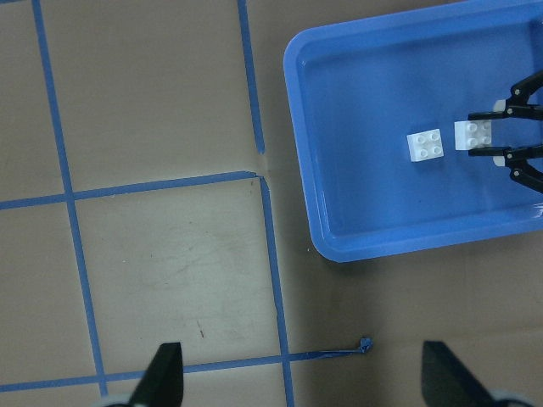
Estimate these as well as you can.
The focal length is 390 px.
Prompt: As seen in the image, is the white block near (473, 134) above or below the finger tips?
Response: above

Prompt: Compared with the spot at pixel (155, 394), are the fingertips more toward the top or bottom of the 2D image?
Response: top

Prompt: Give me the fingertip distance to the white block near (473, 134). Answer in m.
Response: 0.367

